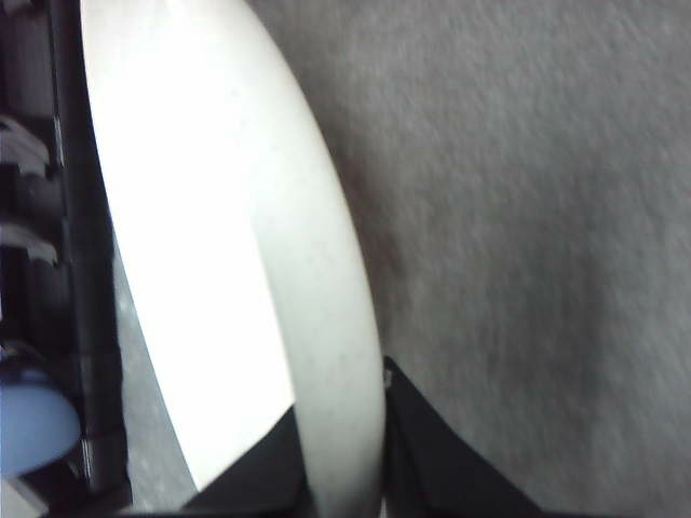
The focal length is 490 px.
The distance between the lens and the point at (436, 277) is 16cm.
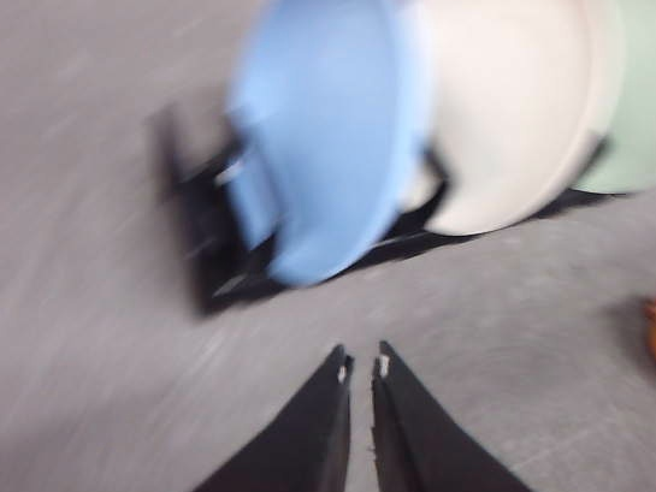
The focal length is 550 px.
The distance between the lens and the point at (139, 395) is 35cm.
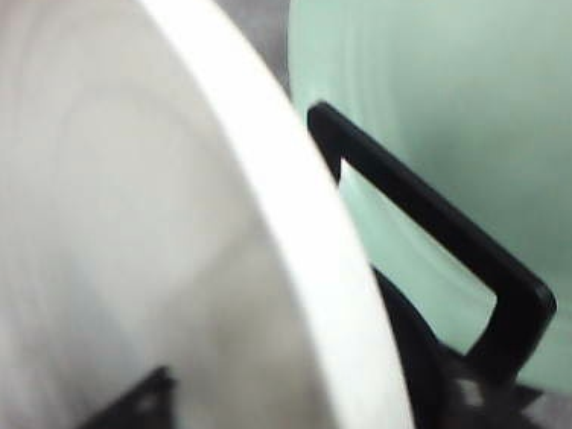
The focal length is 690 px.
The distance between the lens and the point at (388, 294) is 25cm.
